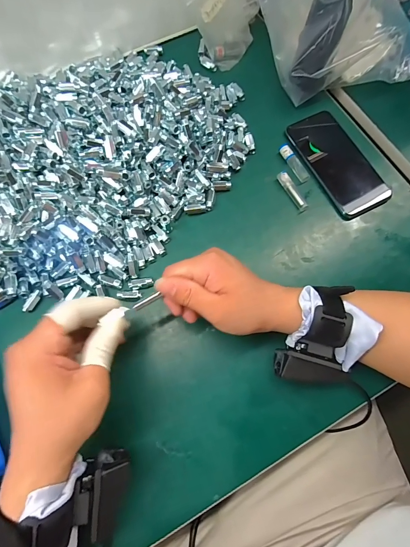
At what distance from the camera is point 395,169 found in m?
0.395

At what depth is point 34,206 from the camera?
0.338 meters

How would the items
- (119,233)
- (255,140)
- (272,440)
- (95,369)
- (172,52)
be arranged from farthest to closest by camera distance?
(172,52)
(255,140)
(119,233)
(272,440)
(95,369)

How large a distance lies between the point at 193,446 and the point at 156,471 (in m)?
0.042

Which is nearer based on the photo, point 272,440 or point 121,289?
point 272,440

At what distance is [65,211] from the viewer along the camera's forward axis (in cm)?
34.2

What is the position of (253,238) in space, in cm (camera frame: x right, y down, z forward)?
(6.0, -4.4, 37.0)

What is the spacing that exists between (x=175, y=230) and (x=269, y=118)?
215 millimetres

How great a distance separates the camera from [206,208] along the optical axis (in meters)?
0.375

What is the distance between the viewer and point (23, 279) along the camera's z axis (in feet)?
1.139

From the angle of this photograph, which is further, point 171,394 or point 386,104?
point 386,104

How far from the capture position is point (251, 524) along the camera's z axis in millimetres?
409

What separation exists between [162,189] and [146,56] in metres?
0.247

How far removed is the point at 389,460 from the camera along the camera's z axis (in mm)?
422

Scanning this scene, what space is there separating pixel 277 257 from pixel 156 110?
0.235m

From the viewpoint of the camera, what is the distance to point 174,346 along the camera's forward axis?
0.334 meters

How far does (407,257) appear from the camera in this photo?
36.0 cm

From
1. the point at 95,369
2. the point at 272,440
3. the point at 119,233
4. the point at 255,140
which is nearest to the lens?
the point at 95,369

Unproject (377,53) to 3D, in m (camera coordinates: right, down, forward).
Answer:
(0.227, -0.290, 0.389)

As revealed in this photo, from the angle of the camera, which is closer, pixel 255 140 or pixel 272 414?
pixel 272 414

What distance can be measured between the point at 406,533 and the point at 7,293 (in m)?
0.463

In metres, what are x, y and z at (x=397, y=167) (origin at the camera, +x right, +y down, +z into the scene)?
(0.269, -0.148, 0.412)

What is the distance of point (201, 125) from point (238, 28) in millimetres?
191
